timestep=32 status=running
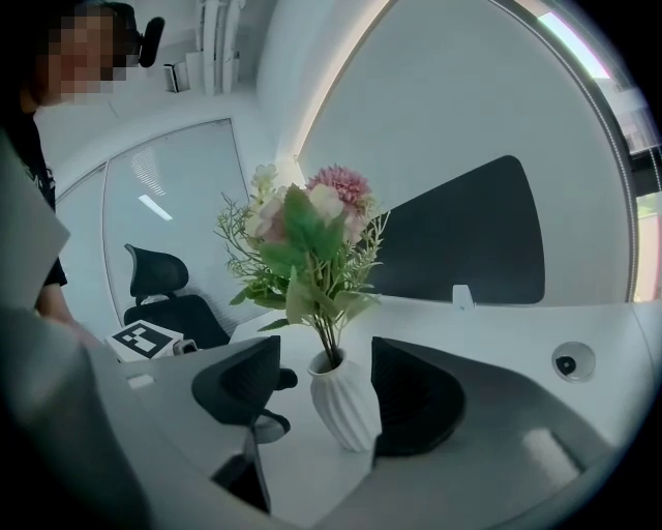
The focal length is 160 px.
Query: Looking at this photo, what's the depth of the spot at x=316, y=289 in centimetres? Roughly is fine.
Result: 12
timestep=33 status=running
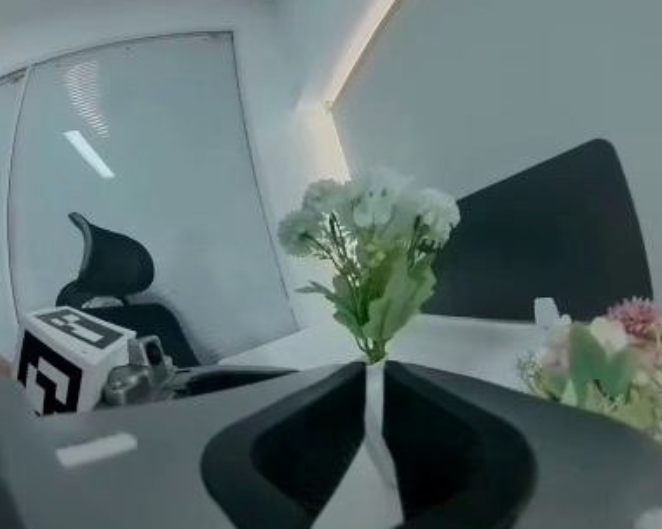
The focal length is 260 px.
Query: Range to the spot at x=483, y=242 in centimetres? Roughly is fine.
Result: 40
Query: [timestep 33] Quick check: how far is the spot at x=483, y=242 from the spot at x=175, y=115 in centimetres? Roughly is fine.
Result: 131
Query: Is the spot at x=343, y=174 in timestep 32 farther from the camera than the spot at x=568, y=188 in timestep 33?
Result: No
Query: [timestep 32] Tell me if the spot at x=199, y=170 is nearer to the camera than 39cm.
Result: No
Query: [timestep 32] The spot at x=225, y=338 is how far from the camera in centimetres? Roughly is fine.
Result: 61
